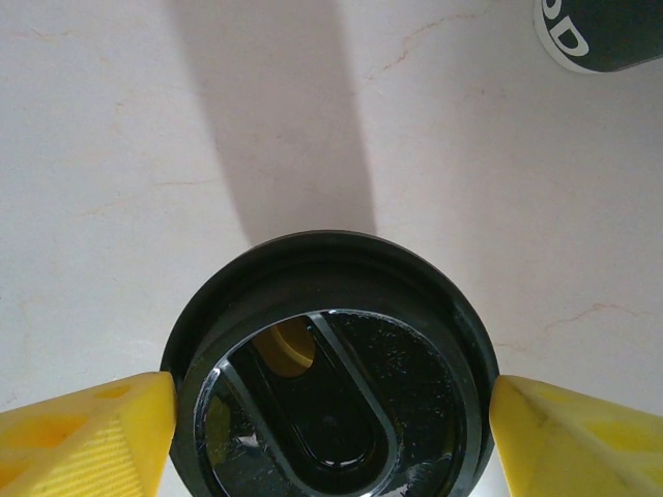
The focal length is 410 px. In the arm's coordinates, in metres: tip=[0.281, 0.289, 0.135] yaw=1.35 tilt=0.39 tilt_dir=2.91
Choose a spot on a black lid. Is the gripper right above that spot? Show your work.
Black lid: at (333, 367)
Where the gripper would land: (335, 391)
Offset right in the picture ≈ -0.001 m
Offset up in the picture ≈ 0.007 m
Picture right, in the arm's axes = (cos(yaw), sin(yaw)) = (cos(1.35), sin(1.35)) = (0.219, 0.976)
Picture up, in the arm's axes = (-sin(yaw), cos(yaw)) = (-0.976, 0.219)
Move = offset right · picture right + offset up · picture up = -0.001 · (0.219, 0.976) + 0.007 · (-0.976, 0.219) = (-0.007, 0.001) m
Target = tip + move = (0.281, 0.289) + (-0.007, 0.001) = (0.274, 0.290) m
Length of the move = √((-0.007)² + 0.001²) = 0.007 m
Lined up (within 0.02 m)? 0.007 < 0.02, so yes
